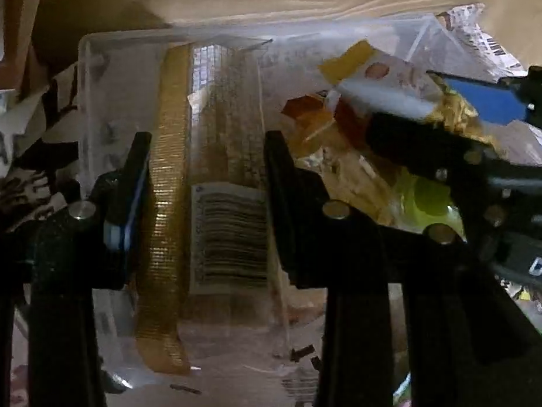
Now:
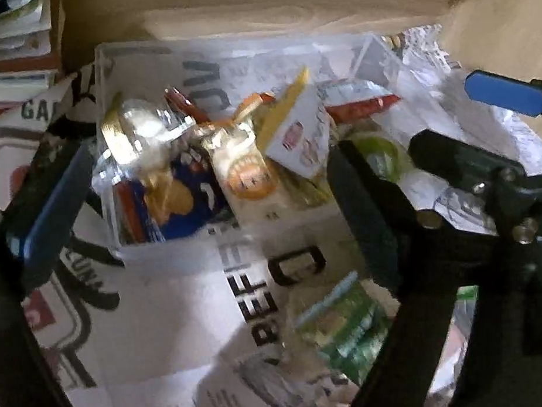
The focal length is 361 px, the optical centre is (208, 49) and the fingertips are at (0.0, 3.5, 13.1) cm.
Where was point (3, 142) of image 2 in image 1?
out of view
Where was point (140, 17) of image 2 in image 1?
out of view
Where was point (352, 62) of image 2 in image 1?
[400, 49]
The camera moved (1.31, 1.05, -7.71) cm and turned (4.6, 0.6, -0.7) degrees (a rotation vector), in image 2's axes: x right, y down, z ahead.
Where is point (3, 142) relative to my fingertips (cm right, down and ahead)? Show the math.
Same point in image 1: out of view, so can't triangulate
Depth by eye ≈ 17.8 cm
Right of the camera ≈ -11.8 cm
Down from the camera ≈ 5.3 cm
Offset = (right, down, depth) - fingertips = (-11.8, 5.3, 17.8) - (0.0, 3.5, 13.1) = (-11.8, 1.8, 4.7) cm
Is that point where the fingertips would close? no
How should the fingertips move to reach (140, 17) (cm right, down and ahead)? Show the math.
Same point in image 1: out of view, so can't triangulate
Depth by eye ≈ 31.9 cm
Right of the camera ≈ -6.2 cm
Down from the camera ≈ -2.9 cm
Offset = (right, down, depth) - fingertips = (-6.2, -2.9, 31.9) - (0.0, 3.5, 13.1) = (-6.2, -6.4, 18.8) cm
Is that point where the fingertips would close? no
